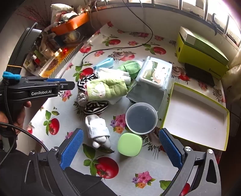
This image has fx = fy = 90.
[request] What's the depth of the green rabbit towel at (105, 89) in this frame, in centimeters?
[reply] 23.3 centimeters.
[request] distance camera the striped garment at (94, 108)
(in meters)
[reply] That's 0.254 meters.
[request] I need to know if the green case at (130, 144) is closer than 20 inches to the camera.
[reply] Yes
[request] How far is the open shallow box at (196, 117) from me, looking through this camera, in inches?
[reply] It's 8.4 inches away.
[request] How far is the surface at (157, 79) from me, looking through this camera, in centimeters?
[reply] About 21.6 centimeters.
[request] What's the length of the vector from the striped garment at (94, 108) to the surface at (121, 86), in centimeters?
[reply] Somewhere around 9.5 centimeters.
